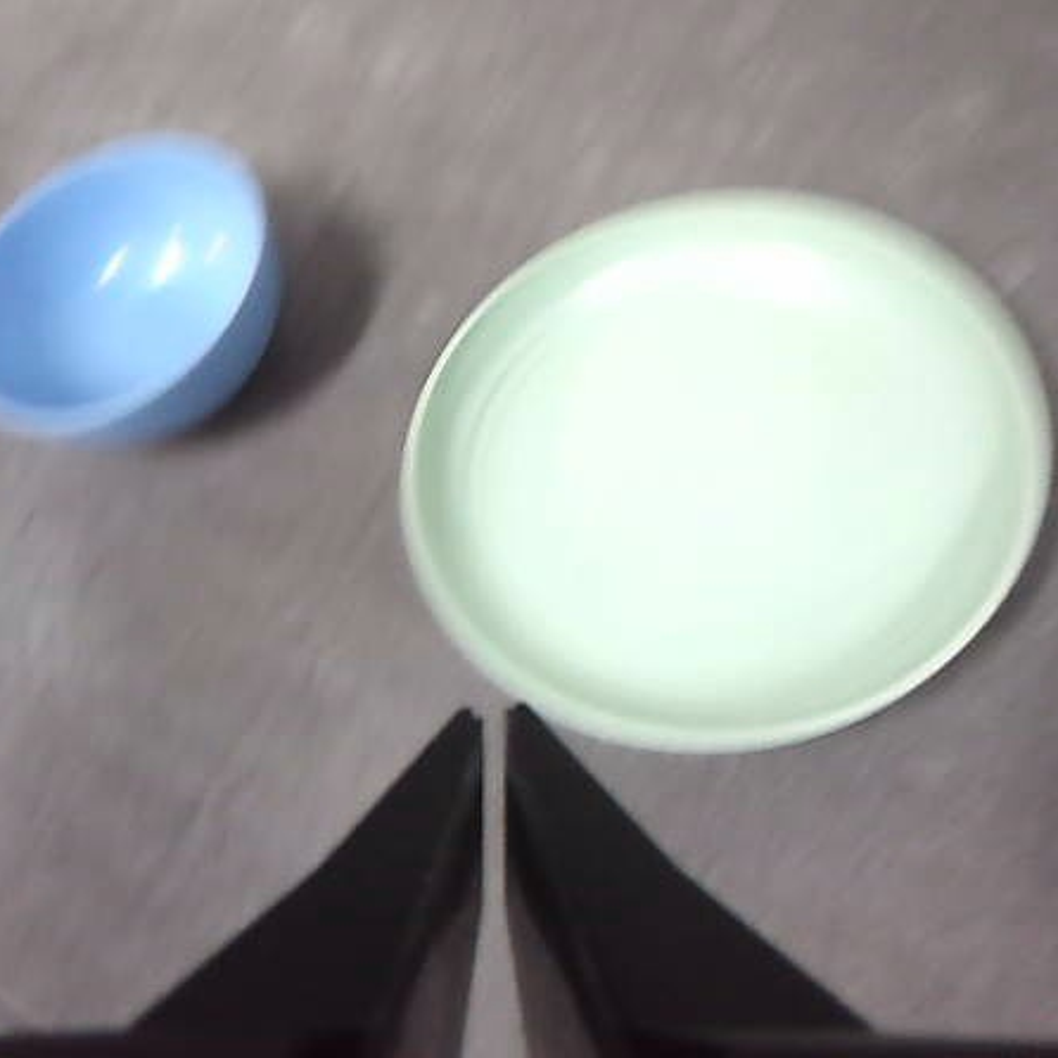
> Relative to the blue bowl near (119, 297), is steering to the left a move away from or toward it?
toward
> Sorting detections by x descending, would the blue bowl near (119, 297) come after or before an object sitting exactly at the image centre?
after
